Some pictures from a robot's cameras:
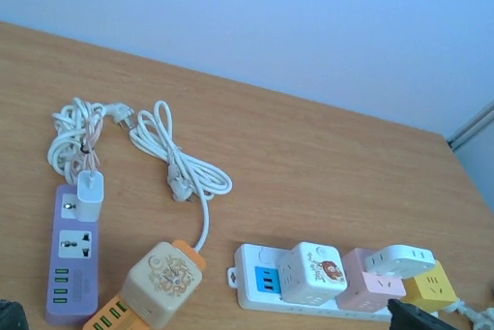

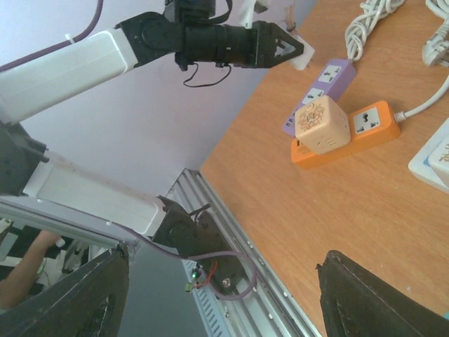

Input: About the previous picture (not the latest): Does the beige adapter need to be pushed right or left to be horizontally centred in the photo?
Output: right
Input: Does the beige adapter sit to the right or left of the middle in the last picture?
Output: right
